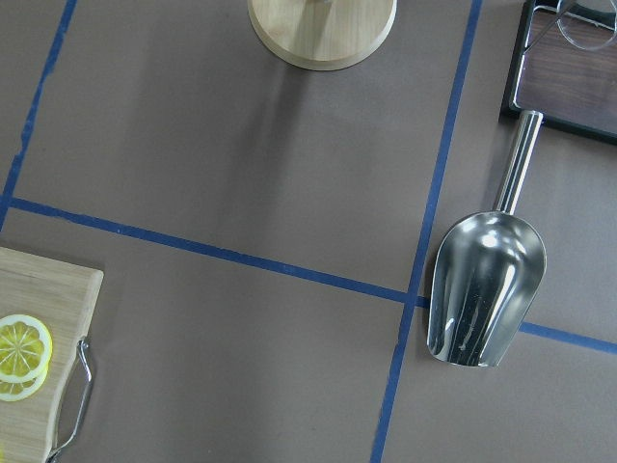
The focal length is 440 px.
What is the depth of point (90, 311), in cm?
40.8
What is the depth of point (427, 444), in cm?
42.3
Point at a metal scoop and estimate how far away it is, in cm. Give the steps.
Pixel: (492, 256)
Opposite edges: (458, 223), (545, 258)
Size in the image = sqrt((545 - 458)^2 + (258 - 223)^2) = 94 px
Physical size: about 8.5 cm
Distance from the camera = focal length * physical size / size in the image = 440 * 8.5 / 94 = 39.8 cm
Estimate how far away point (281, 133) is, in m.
0.44
